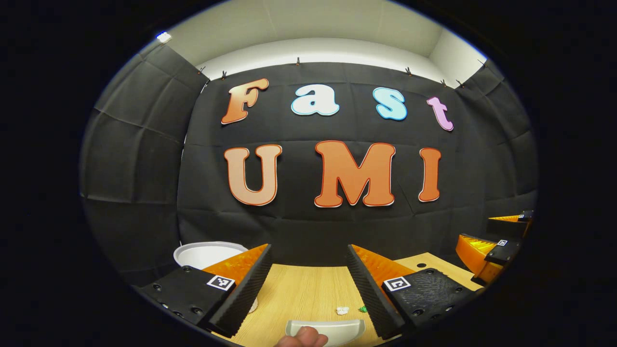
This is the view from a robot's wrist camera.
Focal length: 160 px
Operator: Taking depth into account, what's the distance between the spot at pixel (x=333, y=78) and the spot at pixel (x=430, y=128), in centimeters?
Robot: 58.2 cm
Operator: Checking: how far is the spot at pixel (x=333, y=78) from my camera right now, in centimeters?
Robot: 64.2 cm
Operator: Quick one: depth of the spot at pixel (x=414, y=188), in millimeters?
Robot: 535 mm
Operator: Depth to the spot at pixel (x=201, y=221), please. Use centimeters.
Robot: 51.7 cm
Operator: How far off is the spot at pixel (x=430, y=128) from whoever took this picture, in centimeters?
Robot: 56.7 cm
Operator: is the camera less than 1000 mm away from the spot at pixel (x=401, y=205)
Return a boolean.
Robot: true
